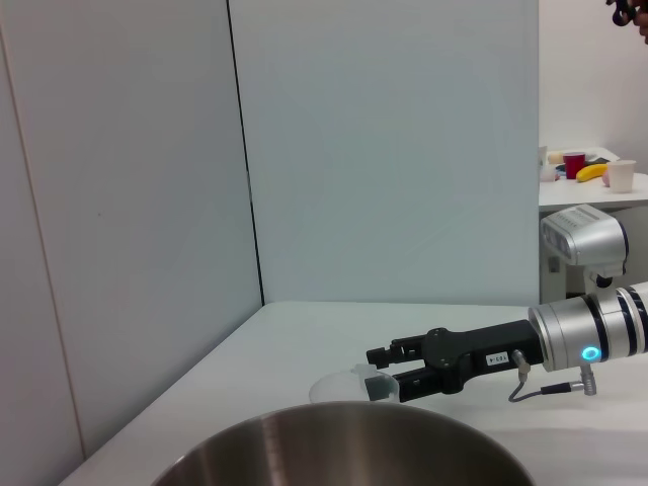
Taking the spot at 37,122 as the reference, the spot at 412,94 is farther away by 28.1 centimetres.
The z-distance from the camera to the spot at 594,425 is 53.7 centimetres.
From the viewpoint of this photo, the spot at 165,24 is 69.4 centimetres away.
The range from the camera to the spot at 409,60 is 78.9 centimetres.
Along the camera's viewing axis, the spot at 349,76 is 81.5 centimetres out.
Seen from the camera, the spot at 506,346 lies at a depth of 49.1 centimetres.
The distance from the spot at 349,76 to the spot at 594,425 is 51.0 centimetres.
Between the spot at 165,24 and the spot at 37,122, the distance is 23.5 centimetres.
